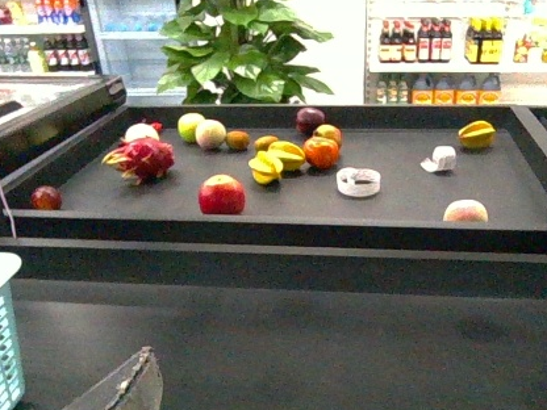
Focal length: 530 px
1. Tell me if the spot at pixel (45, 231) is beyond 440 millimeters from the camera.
yes
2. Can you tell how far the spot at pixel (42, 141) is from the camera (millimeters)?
1412 millimeters
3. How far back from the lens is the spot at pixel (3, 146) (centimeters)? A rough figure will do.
128 centimeters
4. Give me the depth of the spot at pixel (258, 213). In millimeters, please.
1114 millimeters
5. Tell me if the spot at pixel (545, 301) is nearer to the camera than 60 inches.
yes
